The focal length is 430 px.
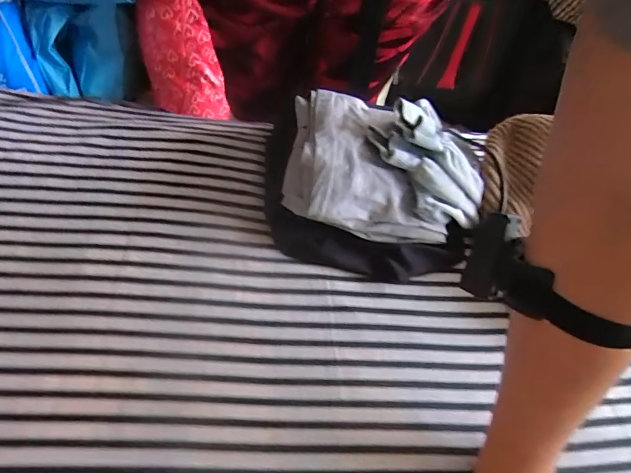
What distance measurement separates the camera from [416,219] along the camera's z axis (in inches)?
18.68

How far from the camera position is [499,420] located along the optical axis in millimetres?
328

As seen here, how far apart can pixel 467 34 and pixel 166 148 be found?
40.80 inches

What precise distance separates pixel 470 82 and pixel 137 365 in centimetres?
120.9

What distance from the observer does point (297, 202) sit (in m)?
0.477

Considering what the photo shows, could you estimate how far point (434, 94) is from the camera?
1316 millimetres

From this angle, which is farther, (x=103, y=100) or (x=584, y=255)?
(x=103, y=100)

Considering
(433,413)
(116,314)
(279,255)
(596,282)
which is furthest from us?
(279,255)

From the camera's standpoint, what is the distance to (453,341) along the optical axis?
0.413 meters

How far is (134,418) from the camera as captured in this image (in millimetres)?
394

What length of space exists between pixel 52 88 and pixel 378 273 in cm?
114.7

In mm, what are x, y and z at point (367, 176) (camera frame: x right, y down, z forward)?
(57, -66, 469)

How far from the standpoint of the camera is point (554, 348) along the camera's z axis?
0.279 metres

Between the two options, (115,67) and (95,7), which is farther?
(115,67)

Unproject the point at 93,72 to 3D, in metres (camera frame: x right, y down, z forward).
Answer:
(-0.634, -0.469, 1.239)

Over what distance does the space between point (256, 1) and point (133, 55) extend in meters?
0.950

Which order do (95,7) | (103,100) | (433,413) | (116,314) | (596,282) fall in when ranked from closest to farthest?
(596,282)
(433,413)
(116,314)
(95,7)
(103,100)

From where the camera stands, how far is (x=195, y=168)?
55.1cm

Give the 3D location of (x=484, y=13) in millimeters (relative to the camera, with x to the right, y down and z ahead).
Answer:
(475, -626, 1185)

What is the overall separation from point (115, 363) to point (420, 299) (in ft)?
1.000

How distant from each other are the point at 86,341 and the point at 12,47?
1.054 metres

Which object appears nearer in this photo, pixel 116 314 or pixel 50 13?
pixel 116 314

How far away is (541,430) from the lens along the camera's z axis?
0.287 meters
